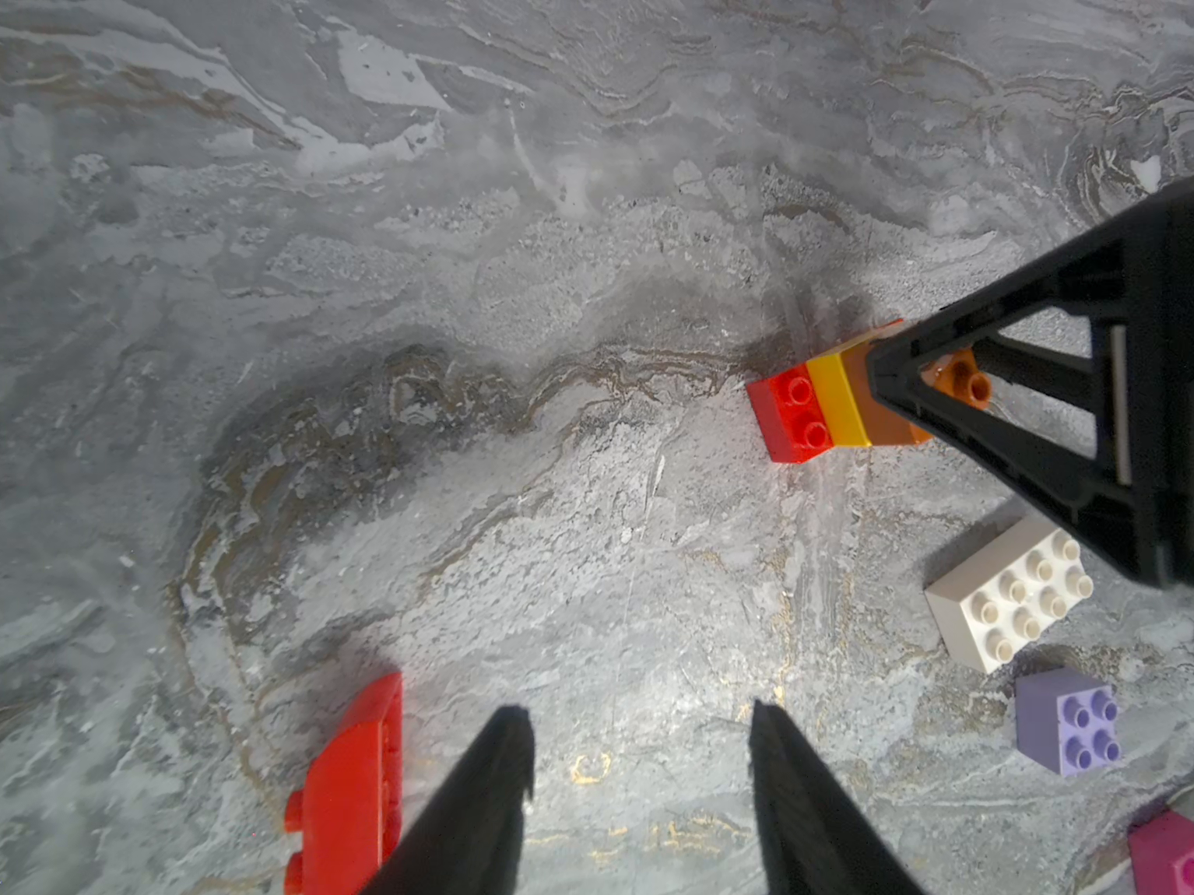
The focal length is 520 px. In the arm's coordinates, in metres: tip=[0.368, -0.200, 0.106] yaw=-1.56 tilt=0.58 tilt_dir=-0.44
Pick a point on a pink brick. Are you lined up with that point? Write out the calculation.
Pink brick: at (1181, 864)
Where the gripper would land: (571, 608)
Gap right in the image ≈ 0.274 m
Gap up in the image ≈ -0.123 m
Image right, in the arm's axes = (cos(yaw), sin(yaw)) = (cos(-1.56), sin(-1.56)) = (0.011, -1.000)
Image up, in the arm's axes = (-sin(yaw), cos(yaw)) = (1.000, 0.011)
Move = gap right × image right + gap up × image up = 0.274 × (0.011, -1.000) + (-0.123) × (1.000, 0.011) = (-0.120, -0.275) m
Goal = tip + move = (0.368, -0.200) + (-0.120, -0.275) = (0.248, -0.475) m
Length of the move = √((-0.120)² + (-0.275)²) = 0.300 m
Lined up (within 0.02 m)? 0.300 ≥ 0.02, so no
